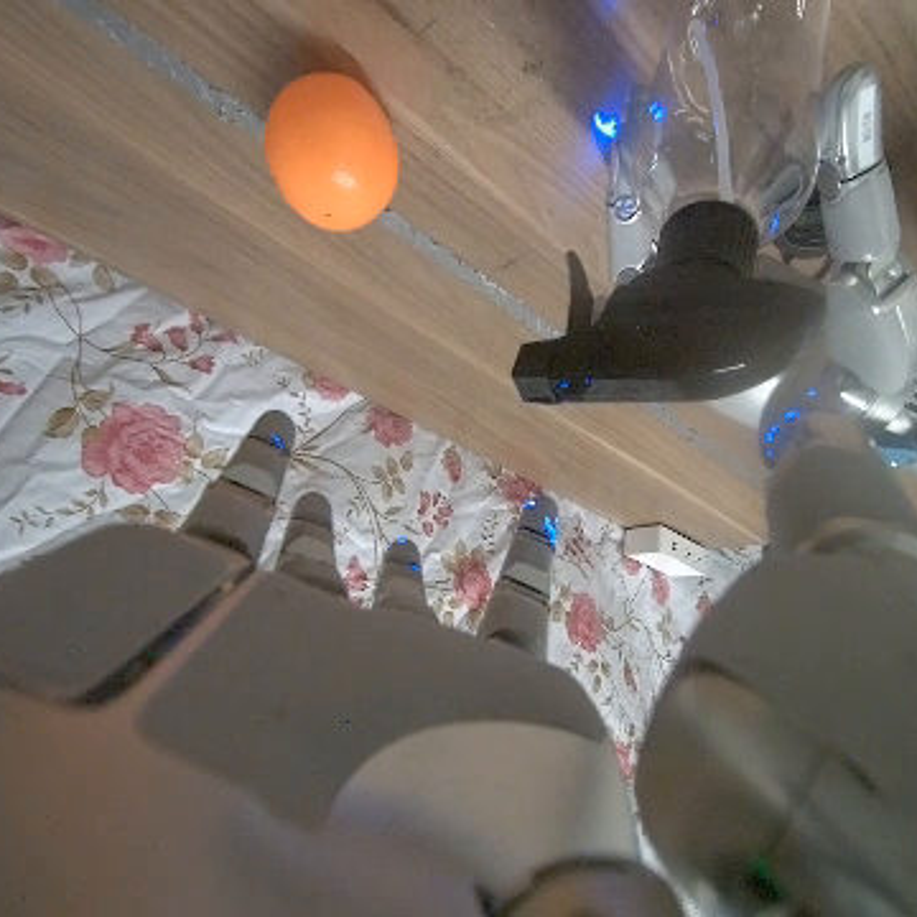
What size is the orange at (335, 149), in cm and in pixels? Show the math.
Physical size ≈ 6.9 cm
Opposite edges: (275, 180), (389, 123)
Size in the image = √((389 - 275)² + (180 - 123)²) = 127 px
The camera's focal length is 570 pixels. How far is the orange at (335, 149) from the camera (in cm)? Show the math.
Distance = focal length × physical size / size in the image = 570 × 6.9 / 127 = 31.0 cm
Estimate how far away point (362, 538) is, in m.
0.62
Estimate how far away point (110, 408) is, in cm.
50.6
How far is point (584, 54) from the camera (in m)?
0.30
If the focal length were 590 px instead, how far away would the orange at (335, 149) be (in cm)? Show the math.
Distance = focal length × physical size / size in the image = 590 × 6.9 / 127 = 32.1 cm
